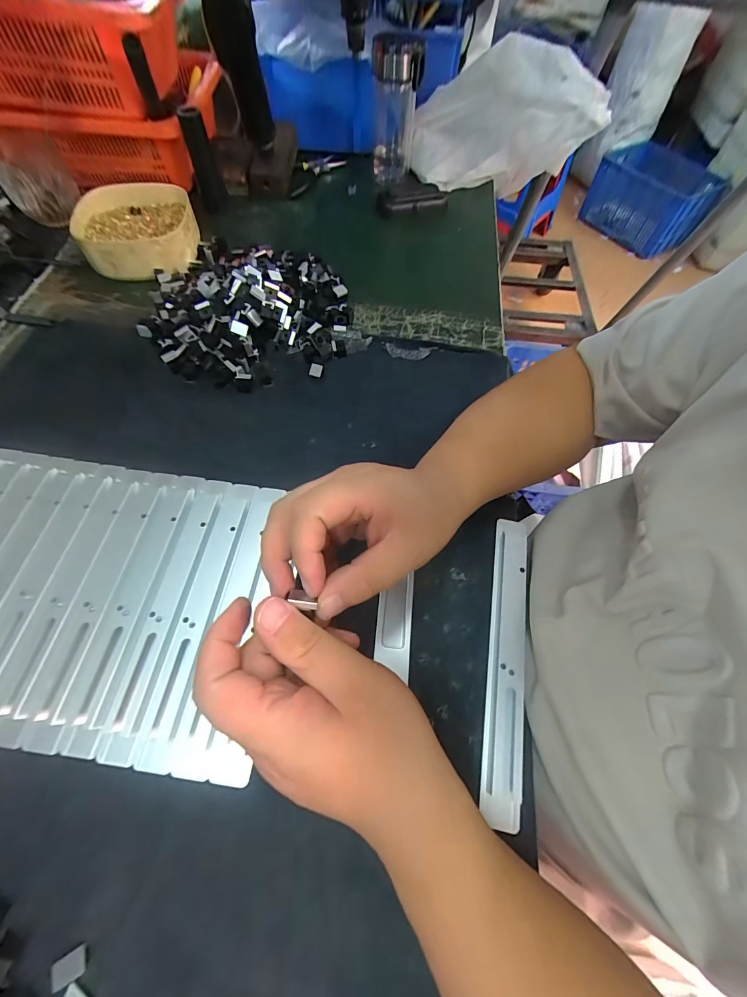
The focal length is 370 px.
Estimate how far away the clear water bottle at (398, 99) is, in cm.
55.4
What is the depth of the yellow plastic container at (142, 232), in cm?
48.8
